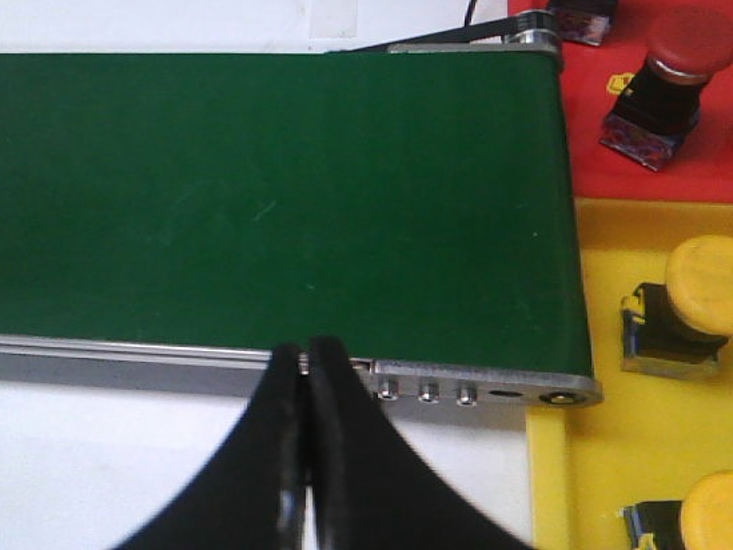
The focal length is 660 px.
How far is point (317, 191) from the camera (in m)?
0.279
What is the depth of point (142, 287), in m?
0.266
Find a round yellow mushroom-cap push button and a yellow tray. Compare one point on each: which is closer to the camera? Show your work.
Round yellow mushroom-cap push button: pixel (698, 275), depth ≈ 23.5 cm
Yellow tray: pixel (660, 433), depth ≈ 28.2 cm
Compare the depths: 23.5 < 28.2
Answer: round yellow mushroom-cap push button
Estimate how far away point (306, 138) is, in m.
0.293
